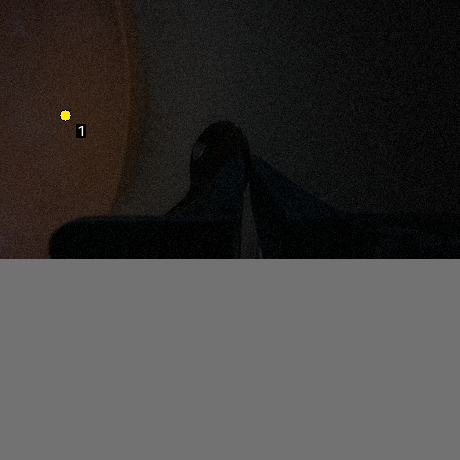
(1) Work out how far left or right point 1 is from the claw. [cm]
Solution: That's 12.8 cm left.
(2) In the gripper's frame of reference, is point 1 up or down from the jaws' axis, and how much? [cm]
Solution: It's 0.7 cm up.
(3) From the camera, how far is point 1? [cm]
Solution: Maybe 16.6 cm.
